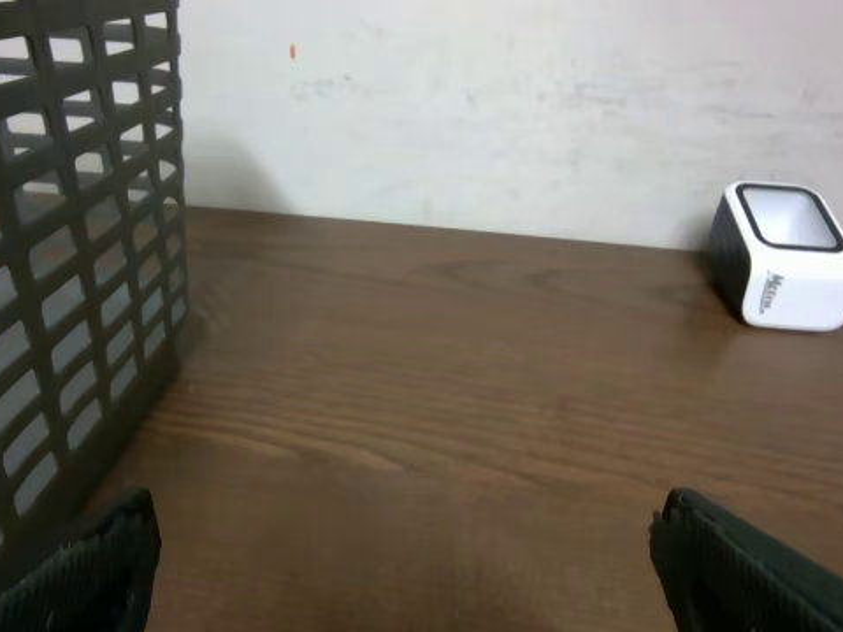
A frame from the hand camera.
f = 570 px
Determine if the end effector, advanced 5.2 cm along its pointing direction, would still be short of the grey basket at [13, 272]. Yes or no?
Yes.
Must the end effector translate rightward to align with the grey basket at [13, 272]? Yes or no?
No.
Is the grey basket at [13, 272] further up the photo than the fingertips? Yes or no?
Yes.
